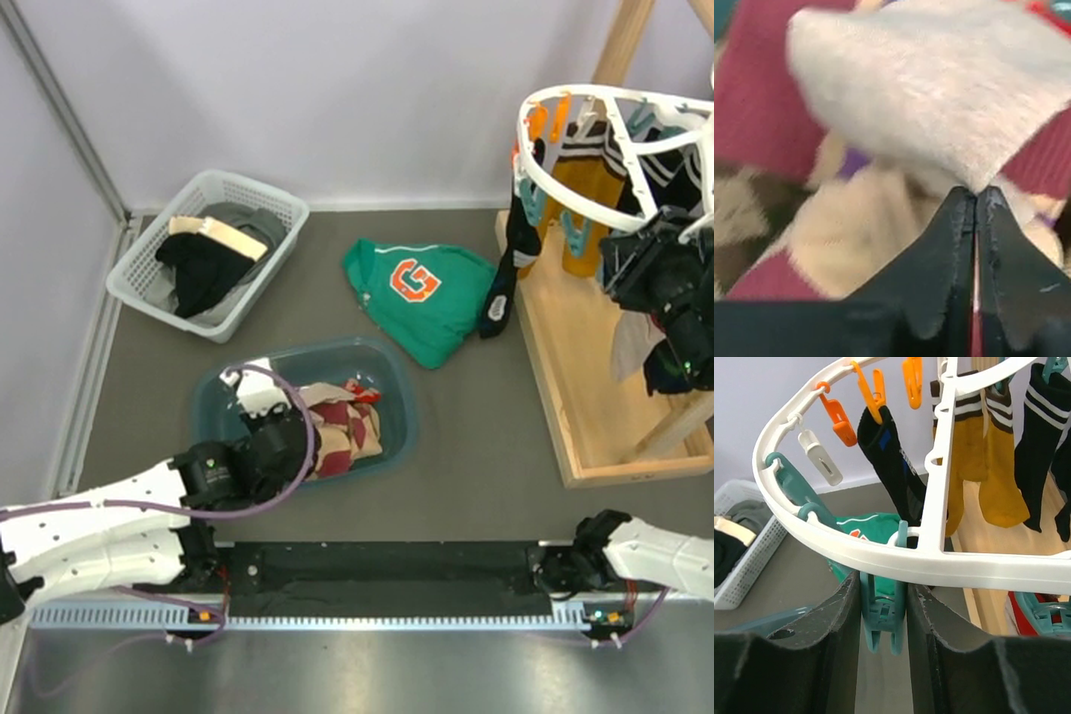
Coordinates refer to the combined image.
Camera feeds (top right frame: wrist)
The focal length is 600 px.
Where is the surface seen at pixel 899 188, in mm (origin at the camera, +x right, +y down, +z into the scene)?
(2, 2, 152)

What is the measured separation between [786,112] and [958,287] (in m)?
0.13

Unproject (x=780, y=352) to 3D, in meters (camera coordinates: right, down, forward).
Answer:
(-0.006, 0.010, 0.035)

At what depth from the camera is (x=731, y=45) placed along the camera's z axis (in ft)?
0.69

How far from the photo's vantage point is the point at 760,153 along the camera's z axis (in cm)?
20.6

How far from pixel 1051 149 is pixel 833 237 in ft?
0.28

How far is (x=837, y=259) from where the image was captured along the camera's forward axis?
0.543 feet

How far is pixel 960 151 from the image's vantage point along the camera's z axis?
13.5 cm

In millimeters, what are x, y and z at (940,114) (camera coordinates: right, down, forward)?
(11, -15, 137)

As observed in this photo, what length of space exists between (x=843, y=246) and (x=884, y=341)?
0.424 ft

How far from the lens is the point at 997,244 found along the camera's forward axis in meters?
0.10

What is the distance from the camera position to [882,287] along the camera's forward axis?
88mm

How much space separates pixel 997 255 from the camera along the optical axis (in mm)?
98

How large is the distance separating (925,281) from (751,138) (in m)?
0.13

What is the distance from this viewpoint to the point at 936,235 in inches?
4.36

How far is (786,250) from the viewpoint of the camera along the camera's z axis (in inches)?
6.81

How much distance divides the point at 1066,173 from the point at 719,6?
160mm

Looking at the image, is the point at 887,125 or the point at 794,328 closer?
the point at 794,328

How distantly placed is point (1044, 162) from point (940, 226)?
0.10m
